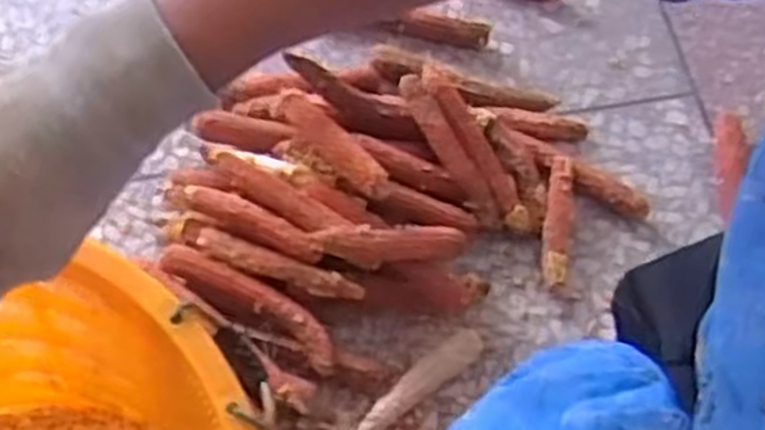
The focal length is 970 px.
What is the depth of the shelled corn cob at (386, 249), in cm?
92.2
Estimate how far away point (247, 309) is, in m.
0.932
